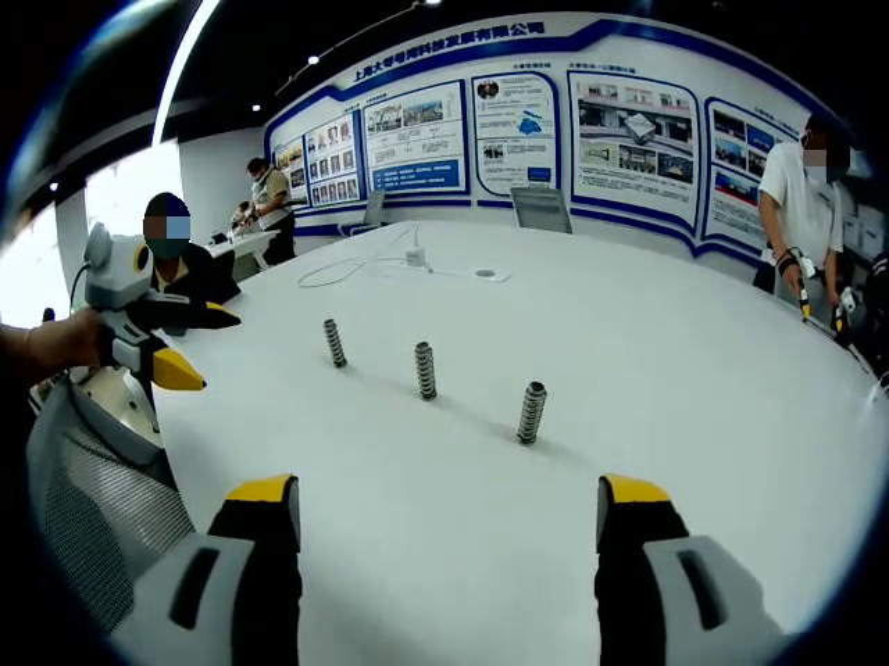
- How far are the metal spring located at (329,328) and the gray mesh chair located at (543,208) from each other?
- 151.8 centimetres
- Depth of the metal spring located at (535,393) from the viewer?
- 19.5 centimetres
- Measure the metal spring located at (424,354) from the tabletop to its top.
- 5.7 centimetres
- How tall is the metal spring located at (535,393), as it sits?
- 5.8 centimetres
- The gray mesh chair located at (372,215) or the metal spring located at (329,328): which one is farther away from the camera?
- the gray mesh chair
